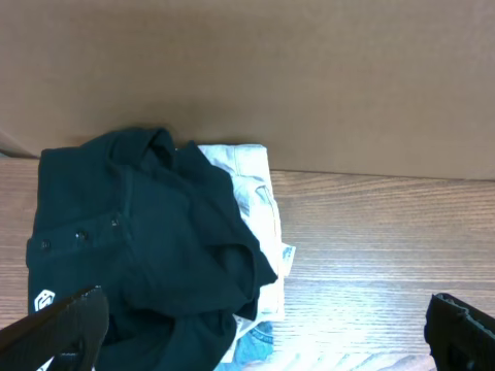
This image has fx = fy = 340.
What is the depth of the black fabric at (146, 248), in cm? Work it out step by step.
True size ≈ 22.6 cm
Edges: (27, 250), (258, 248)
Apparent size = √((258 − 27)² + (250 − 248)²) = 231 px
Distance = focal length × true size / apparent size = 340 × 22.6 / 231 = 33.3 cm
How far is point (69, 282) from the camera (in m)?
0.299
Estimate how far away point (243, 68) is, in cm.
30.2
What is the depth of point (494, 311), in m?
0.452
